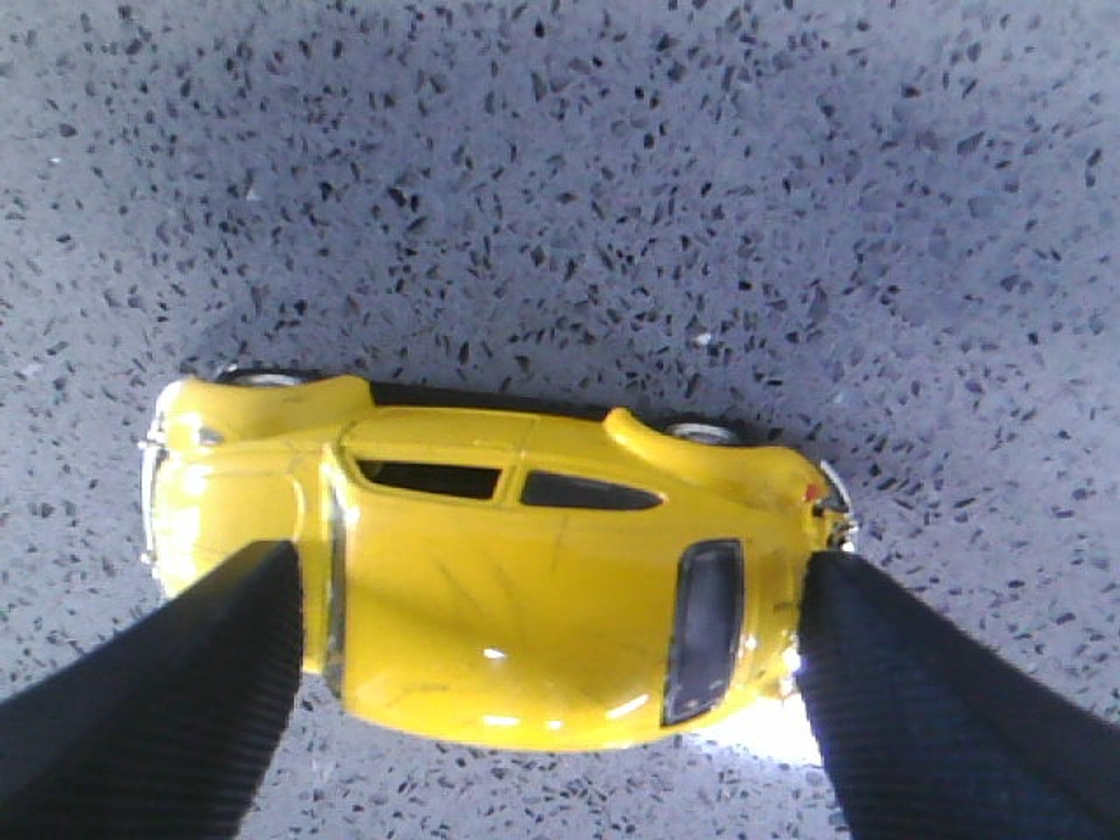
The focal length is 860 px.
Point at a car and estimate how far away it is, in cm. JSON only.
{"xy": [534, 576], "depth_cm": 11.0}
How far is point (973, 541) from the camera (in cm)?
14.0
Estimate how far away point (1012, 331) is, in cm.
13.2
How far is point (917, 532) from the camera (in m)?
0.141
